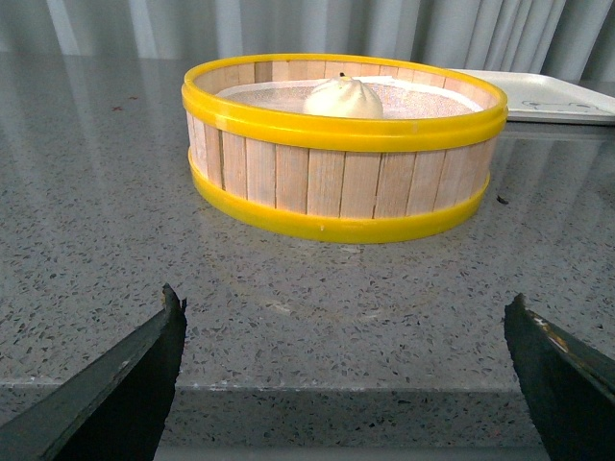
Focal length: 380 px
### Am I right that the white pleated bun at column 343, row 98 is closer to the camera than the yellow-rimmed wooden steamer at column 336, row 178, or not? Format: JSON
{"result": false}

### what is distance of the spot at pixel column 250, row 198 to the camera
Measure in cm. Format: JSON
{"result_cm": 21.4}

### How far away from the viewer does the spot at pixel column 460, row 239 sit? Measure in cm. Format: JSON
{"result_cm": 22.1}

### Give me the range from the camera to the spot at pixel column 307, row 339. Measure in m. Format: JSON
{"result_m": 0.153}

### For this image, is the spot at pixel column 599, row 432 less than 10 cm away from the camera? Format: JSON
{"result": true}

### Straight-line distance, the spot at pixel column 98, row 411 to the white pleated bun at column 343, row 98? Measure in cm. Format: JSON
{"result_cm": 23.4}

